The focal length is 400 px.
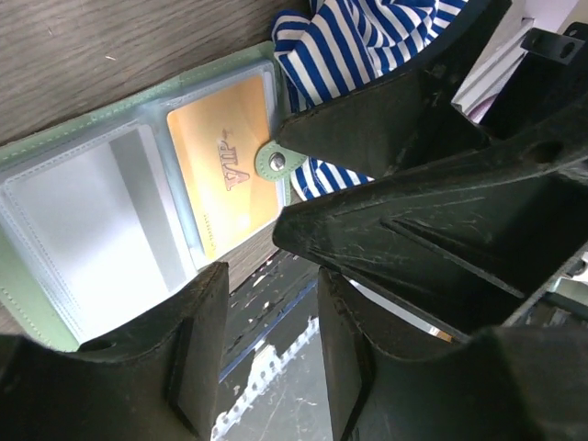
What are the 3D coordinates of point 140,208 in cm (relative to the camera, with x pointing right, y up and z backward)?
(-6.5, 0.5, -16.5)

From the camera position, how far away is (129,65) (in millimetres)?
151

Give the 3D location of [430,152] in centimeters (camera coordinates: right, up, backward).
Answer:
(7.0, 3.6, -20.9)

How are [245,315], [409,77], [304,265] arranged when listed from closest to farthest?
[409,77], [245,315], [304,265]

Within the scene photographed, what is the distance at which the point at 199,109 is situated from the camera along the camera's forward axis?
0.171 m

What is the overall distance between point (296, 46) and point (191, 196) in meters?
0.083

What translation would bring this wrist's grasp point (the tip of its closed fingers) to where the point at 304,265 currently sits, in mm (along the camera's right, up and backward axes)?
(16, -17, -164)

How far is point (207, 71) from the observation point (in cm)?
17.7

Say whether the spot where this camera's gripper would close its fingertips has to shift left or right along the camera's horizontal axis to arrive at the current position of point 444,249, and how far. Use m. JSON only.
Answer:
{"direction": "right", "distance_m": 0.055}

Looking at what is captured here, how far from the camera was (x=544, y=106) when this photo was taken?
146mm

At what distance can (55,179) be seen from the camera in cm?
13.4

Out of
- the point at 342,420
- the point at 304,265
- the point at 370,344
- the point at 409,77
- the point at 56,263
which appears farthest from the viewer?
the point at 304,265

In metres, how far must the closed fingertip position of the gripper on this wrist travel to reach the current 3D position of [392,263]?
0.044

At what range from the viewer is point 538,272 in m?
0.121

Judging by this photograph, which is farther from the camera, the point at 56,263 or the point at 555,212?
the point at 56,263

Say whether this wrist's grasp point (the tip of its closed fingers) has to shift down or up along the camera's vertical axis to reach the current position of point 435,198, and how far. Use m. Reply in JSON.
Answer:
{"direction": "up", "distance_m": 0.025}

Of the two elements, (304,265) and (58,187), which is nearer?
(58,187)

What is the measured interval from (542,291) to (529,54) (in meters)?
0.112

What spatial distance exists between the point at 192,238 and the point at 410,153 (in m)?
0.121

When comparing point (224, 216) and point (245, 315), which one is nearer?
point (224, 216)

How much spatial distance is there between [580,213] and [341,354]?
0.261 feet

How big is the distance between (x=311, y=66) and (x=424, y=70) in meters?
0.053

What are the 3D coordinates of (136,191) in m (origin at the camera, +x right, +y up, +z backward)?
(-0.065, 0.012, -0.160)

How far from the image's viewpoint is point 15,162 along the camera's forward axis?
0.424ft

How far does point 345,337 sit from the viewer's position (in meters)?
0.086

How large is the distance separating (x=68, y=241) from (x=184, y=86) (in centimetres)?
7.9

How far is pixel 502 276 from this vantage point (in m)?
0.127
